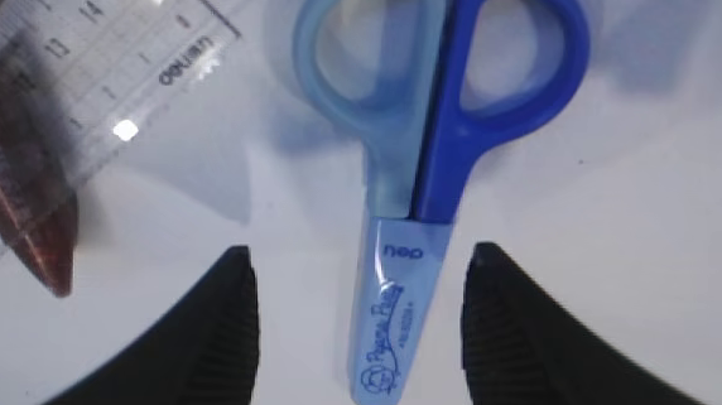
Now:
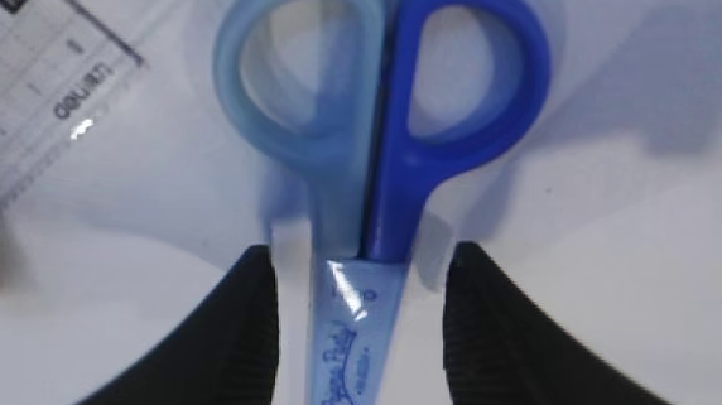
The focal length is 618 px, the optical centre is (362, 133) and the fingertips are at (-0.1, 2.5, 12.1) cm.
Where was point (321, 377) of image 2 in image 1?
[368, 330]
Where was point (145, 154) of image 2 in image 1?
[225, 123]
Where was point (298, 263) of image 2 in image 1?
[351, 226]
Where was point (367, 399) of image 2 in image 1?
[408, 351]
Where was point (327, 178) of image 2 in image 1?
[384, 146]
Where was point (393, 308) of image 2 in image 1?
[437, 266]
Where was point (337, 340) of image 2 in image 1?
[385, 295]
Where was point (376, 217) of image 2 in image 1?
[426, 182]
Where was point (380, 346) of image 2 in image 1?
[423, 301]
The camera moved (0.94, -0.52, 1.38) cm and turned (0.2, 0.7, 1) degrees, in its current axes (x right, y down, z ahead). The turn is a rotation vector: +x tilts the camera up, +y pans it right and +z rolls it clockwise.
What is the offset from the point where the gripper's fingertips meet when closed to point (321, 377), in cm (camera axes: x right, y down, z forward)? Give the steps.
In image 1: (368, 330)
Lens distortion: small
Corrected for the turn = (368, 330) rotated by (-0.2, -0.7, -1) degrees = (364, 332)
Disparity in y = 332 - 377 = -45 px
Pixels from centre = 332 - 133 = 199 px
Depth = (focal length · move down - pixels from centre · move ahead) / disparity = (618 · (-0.52) - 199 · 1.38) / (-45) = (-321.36 - 274.62) / (-45) = -595.98 / (-45) = 13.2 cm
Right of the camera = (x - centre x) · depth / focal length = (321 - 362) · 13.2 / 618 = -0.9 cm
Down from the camera = (y - centre y) · depth / focal length = (377 - 133) · 13.2 / 618 = 5.2 cm
From the fingertips = (right, down, depth) - fingertips = (-0.9, 5.2, 13.2) - (-0.1, 2.5, 12.1) = (-0.8, 2.7, 1.1) cm
Is that point where the fingertips would close? no
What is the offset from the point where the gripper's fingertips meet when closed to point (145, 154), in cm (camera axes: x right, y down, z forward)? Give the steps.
In image 1: (225, 123)
Lens distortion: small
Corrected for the turn = (225, 123) rotated by (-0.2, -0.7, -1) degrees = (217, 128)
Disparity in x = 217 - 145 = 72 px
Pixels from centre = 217 - 362 = -145 px
Depth = (focal length · move right - pixels from centre · move ahead) / disparity = (618 · 0.94 - (-145) · 1.38) / 72 = (580.92 - (-200.1)) / 72 = 781.02 / 72 = 10.8 cm
Right of the camera = (x - centre x) · depth / focal length = (145 - 362) · 10.8 / 618 = -3.8 cm
Down from the camera = (y - centre y) · depth / focal length = (154 - 133) · 10.8 / 618 = 0.4 cm
From the fingertips = (right, down, depth) - fingertips = (-3.8, 0.4, 10.8) - (-0.1, 2.5, 12.1) = (-3.7, -2.1, -1.3) cm
Is that point where the fingertips would close? no
